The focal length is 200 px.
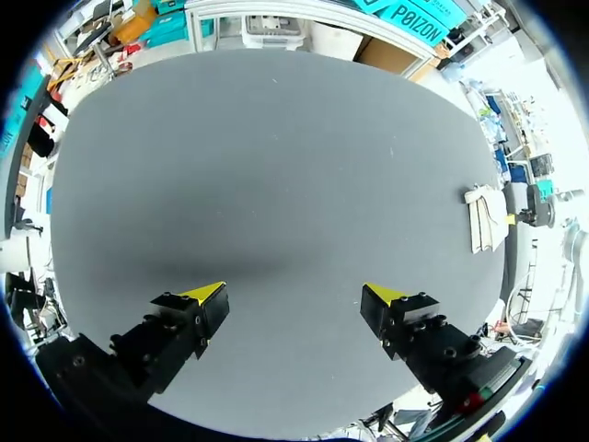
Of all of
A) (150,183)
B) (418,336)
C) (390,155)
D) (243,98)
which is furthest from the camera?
(390,155)

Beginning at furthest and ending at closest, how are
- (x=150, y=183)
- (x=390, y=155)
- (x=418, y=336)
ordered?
(x=390, y=155) > (x=150, y=183) > (x=418, y=336)

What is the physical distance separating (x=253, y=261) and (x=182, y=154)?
15.1 centimetres

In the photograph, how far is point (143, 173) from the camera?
0.593 feet

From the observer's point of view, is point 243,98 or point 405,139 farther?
point 405,139

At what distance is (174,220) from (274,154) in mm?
139

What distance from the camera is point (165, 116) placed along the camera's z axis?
19.1 cm

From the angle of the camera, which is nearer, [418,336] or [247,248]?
[418,336]

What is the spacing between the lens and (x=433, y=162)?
0.950ft

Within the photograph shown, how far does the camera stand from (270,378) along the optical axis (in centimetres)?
19.3

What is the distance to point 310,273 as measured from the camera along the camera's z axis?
0.217 m

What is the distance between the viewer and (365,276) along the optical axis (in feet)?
0.764

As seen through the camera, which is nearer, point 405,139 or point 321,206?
point 321,206

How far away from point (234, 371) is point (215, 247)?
0.165m

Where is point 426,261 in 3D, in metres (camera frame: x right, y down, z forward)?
(0.218, 0.068, 0.262)

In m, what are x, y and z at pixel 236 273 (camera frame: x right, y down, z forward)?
(-0.062, 0.058, 0.199)

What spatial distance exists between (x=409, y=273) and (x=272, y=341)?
0.216 metres

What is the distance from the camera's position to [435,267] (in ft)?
0.876

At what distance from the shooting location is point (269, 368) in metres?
0.194

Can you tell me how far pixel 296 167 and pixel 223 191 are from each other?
0.293 feet

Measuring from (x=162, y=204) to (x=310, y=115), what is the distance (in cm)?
21.8

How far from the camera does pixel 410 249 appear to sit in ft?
0.835

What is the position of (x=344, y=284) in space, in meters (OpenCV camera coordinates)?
(0.062, 0.079, 0.225)
